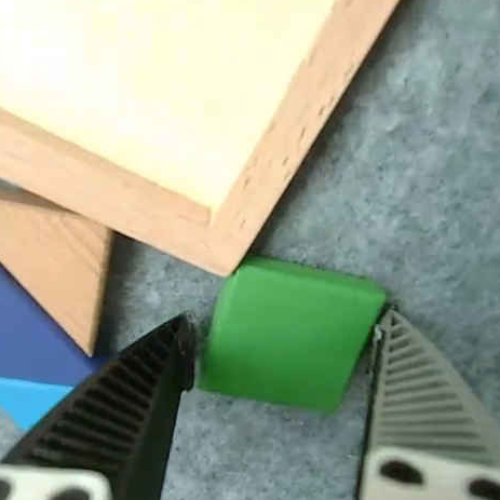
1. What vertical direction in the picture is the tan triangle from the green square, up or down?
up
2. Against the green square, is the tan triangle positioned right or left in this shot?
left
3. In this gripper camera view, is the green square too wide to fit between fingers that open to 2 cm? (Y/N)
Y
